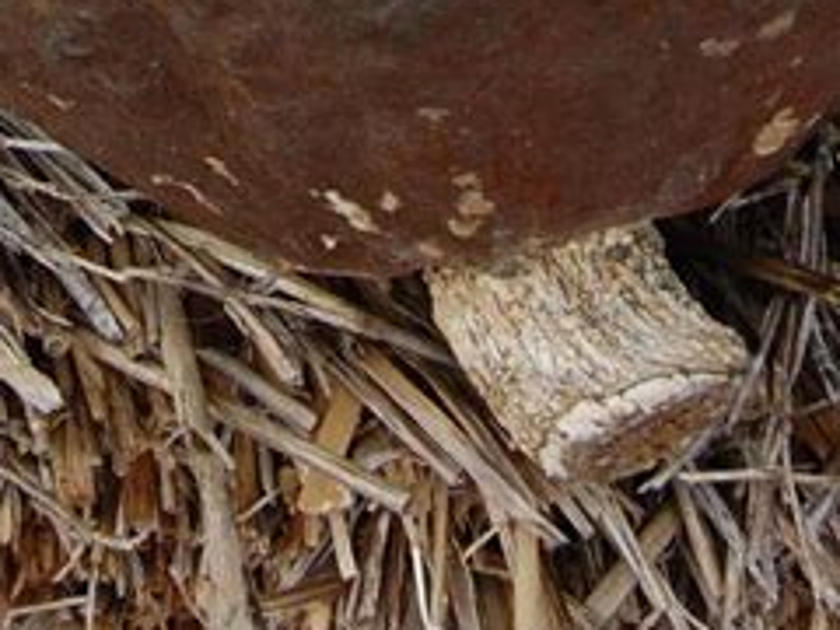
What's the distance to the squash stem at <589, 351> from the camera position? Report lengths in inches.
31.6 inches
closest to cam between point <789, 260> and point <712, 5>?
point <712, 5>
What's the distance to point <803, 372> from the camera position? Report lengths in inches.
36.2 inches
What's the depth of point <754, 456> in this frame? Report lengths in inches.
35.3 inches
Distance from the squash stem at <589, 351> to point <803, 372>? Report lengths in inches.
5.3 inches
